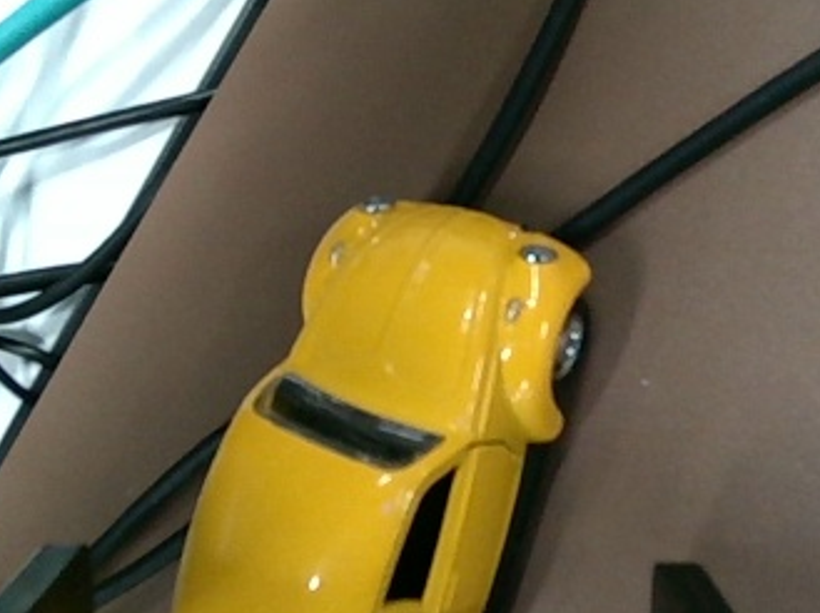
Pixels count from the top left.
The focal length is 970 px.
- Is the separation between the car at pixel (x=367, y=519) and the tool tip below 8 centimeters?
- yep
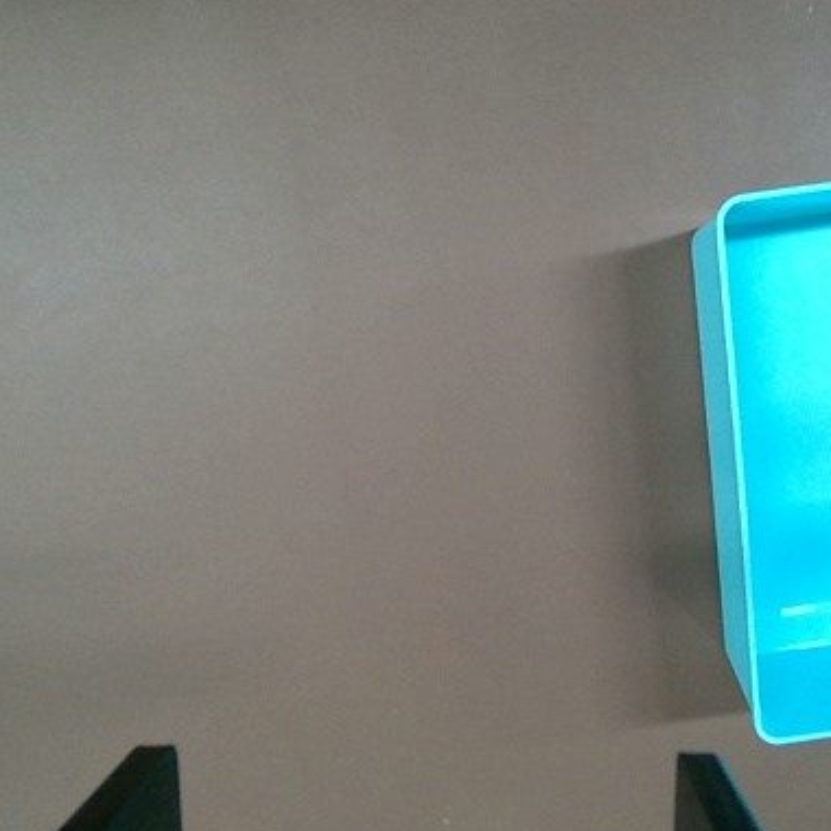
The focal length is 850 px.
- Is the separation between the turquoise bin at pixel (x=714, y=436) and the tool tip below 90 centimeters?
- yep
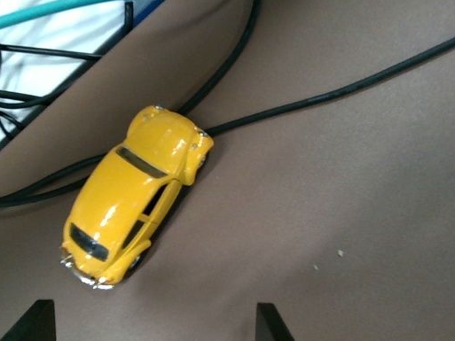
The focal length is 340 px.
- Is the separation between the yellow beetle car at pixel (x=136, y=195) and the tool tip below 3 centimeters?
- nope
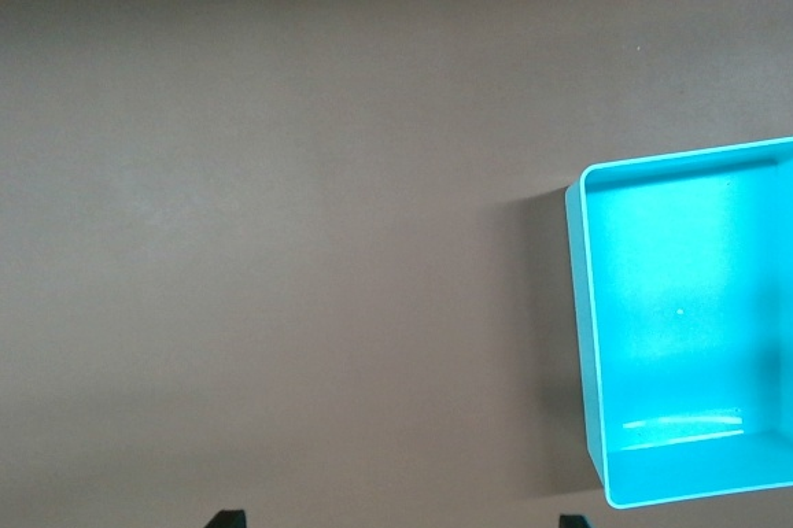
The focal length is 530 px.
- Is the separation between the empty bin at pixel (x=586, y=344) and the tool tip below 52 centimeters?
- yep
